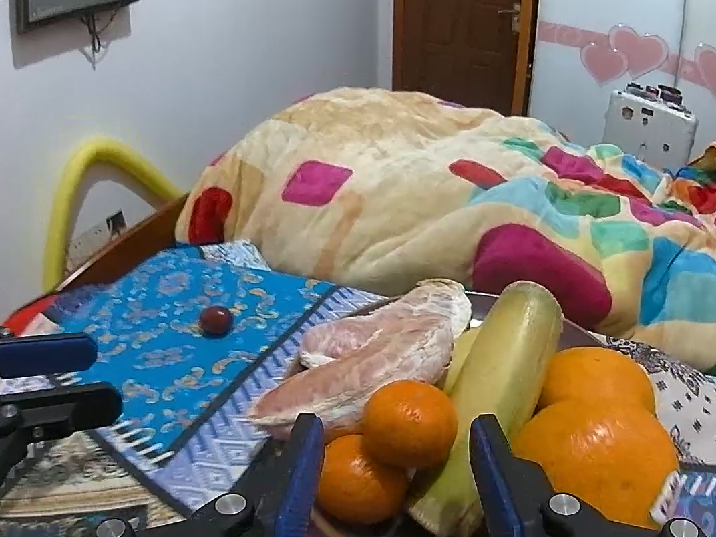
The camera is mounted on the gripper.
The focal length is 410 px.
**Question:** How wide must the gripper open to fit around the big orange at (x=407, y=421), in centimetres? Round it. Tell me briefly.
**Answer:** About 3 cm across.

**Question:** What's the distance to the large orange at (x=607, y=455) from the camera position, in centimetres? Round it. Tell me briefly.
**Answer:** 11 cm or so.

